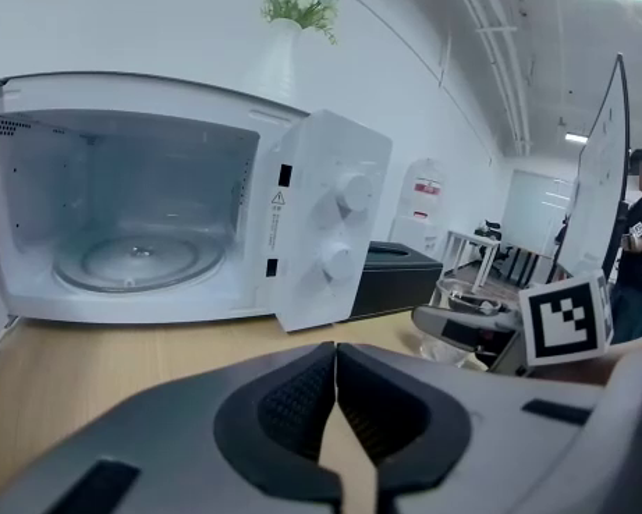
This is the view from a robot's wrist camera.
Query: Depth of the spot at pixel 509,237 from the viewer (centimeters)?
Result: 351.4
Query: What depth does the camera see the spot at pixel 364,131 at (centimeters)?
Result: 19.3
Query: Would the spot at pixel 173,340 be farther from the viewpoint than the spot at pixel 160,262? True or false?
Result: False.
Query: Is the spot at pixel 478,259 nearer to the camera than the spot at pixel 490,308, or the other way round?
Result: spot at pixel 490,308
